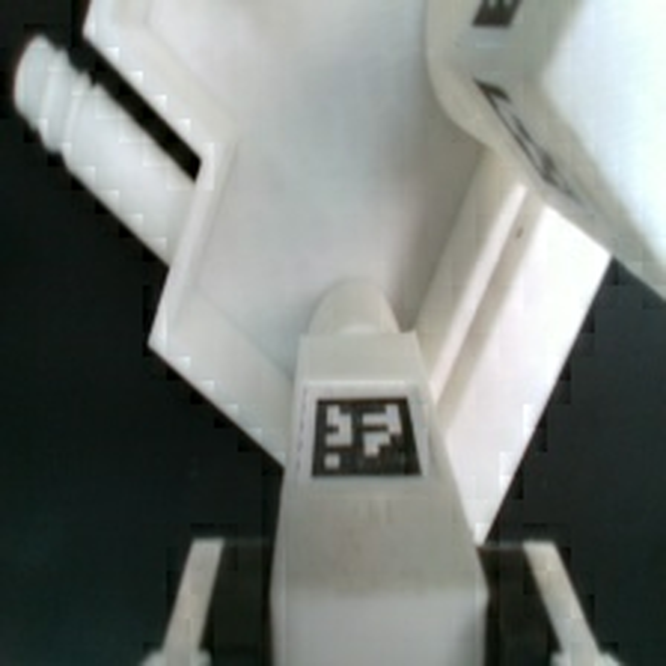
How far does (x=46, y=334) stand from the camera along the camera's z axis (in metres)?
0.15

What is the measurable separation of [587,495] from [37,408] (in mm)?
188

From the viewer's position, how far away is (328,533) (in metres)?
0.07

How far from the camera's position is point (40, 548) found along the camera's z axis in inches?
6.40

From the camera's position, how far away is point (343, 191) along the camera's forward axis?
0.470 ft

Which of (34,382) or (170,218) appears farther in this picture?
(34,382)

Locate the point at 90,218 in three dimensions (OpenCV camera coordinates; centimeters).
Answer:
(-7.5, -1.9, 14.3)

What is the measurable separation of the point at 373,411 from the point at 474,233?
5.7cm

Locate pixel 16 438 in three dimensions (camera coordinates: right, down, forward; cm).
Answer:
(-10.6, 2.1, 15.5)

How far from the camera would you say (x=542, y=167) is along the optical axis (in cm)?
9.0

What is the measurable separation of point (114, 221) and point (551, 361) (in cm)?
12.9

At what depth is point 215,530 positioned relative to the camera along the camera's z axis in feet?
0.54

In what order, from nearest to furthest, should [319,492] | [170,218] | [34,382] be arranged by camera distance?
[319,492], [170,218], [34,382]

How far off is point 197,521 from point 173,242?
62 mm

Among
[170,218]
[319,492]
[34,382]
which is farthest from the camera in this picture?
[34,382]

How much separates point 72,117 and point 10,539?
0.09 meters

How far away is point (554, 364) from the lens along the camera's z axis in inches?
5.03

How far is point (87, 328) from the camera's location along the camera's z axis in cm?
14.9

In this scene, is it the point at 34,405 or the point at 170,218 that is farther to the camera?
the point at 34,405

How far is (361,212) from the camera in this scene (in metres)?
0.14

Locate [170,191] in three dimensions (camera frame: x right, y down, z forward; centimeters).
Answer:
(-4.5, -2.1, 12.7)

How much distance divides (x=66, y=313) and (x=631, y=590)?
0.675ft
